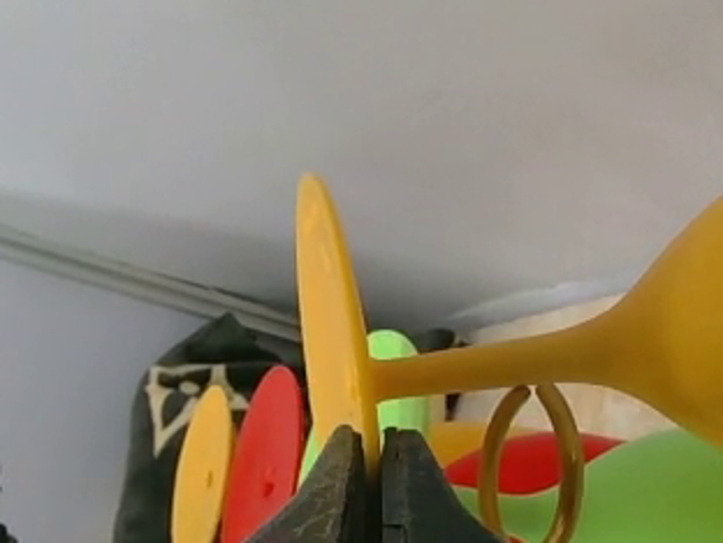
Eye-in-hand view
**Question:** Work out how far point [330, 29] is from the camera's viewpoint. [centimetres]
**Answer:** Maybe 49.6 centimetres.

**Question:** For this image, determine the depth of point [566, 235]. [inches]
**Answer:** 27.6 inches from the camera.

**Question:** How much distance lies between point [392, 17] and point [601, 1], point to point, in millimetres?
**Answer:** Close to 109 millimetres.

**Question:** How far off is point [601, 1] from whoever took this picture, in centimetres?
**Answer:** About 41.9 centimetres.

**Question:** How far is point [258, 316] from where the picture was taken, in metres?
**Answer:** It's about 1.105 metres away.

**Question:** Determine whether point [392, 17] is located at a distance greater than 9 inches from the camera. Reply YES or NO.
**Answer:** YES.

